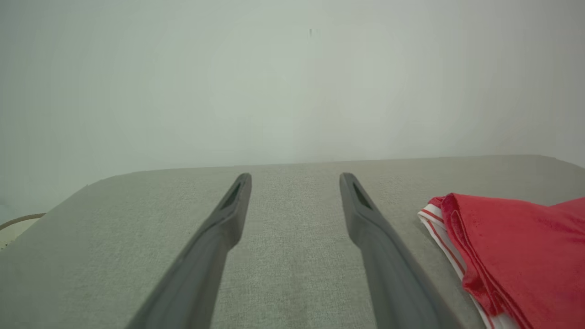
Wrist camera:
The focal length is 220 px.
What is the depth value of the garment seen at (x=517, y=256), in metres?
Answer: 0.183 metres
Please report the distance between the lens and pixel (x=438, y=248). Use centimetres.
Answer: 22.0 centimetres
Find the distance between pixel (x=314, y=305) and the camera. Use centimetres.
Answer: 17.3 centimetres
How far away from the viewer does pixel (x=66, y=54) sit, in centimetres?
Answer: 43.7 centimetres
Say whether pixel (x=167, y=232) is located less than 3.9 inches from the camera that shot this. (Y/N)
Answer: N
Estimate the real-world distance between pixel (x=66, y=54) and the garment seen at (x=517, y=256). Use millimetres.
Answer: 775 millimetres
